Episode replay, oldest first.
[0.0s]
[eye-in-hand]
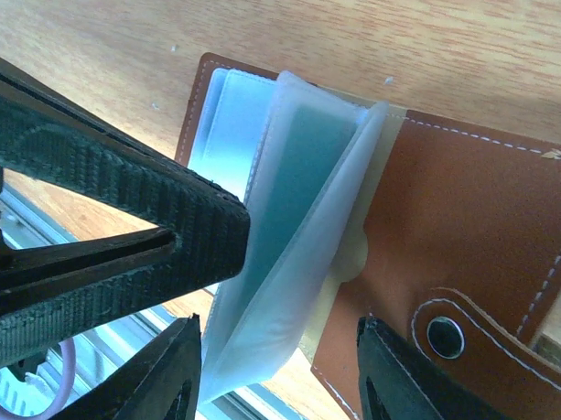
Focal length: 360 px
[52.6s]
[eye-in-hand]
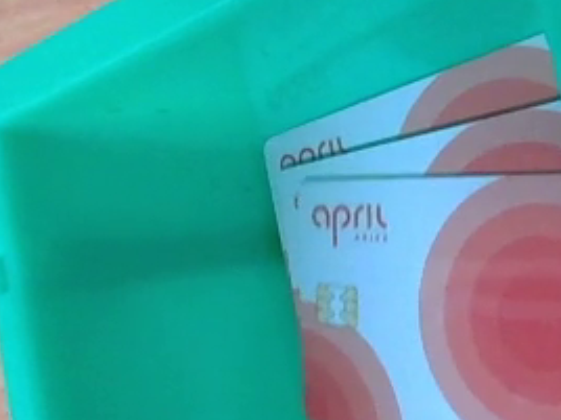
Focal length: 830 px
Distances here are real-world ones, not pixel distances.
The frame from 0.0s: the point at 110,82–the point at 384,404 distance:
19.8 cm.
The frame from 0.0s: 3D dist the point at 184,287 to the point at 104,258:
2.3 cm.
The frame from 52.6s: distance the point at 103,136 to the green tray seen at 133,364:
4.3 cm.
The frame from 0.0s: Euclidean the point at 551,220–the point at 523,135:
2.9 cm.
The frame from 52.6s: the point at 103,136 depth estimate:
16.1 cm.
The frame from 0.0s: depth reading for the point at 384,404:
7.8 cm.
